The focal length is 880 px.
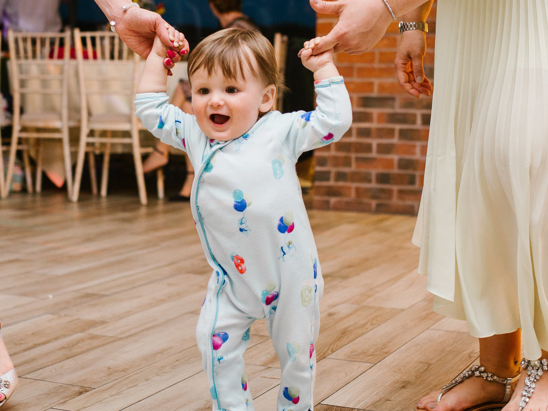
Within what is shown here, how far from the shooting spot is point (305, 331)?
4.87 ft

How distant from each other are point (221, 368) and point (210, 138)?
1.28 feet

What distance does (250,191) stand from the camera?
1.44 metres

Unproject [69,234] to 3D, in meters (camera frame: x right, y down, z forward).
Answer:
(-0.91, 0.13, 3.88)

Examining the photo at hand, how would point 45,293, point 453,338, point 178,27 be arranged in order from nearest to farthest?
point 453,338 → point 45,293 → point 178,27

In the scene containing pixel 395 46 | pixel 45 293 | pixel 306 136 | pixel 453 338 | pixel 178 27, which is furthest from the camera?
pixel 178 27

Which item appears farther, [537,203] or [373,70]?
[373,70]

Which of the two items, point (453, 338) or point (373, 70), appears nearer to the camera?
point (453, 338)

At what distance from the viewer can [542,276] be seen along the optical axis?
1573mm

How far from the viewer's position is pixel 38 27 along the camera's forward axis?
6.09m

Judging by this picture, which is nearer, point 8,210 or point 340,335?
point 340,335

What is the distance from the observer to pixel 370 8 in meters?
1.38

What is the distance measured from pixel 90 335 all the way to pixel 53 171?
3431 millimetres

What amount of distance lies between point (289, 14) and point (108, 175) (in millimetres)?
2315

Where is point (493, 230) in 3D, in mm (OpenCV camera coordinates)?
(404, 45, 1628)

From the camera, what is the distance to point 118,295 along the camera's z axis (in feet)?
8.94

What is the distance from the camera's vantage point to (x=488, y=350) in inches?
69.9

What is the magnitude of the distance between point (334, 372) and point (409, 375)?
166 mm

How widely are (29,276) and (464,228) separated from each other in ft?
5.94

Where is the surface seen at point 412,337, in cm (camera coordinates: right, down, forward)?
(36, 34, 231)

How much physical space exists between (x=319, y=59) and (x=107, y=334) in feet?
3.82

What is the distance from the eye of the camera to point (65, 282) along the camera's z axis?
115 inches

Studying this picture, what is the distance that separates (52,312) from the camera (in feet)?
8.23
